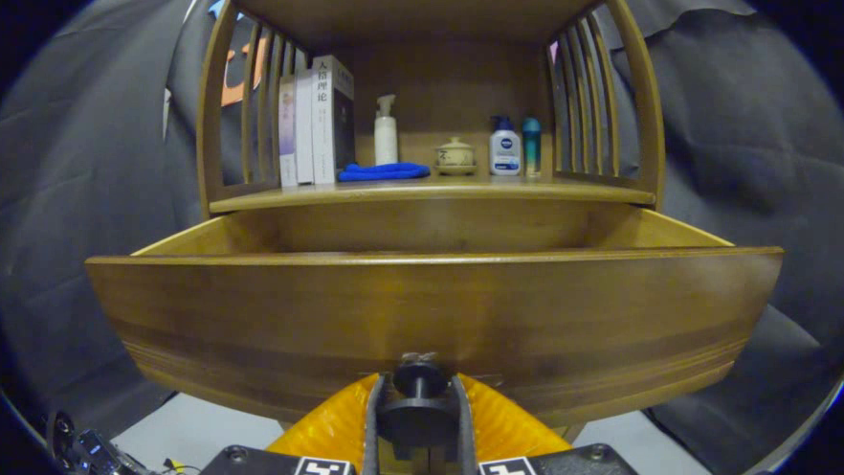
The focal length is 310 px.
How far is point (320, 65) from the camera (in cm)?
40.0
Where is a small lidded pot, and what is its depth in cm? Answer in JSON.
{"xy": [455, 156], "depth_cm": 52.9}
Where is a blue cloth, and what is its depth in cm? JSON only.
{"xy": [383, 170], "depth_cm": 48.4}
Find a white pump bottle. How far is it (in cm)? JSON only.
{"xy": [387, 129], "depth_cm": 54.4}
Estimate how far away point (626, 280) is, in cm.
12.7
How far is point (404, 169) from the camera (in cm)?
48.9
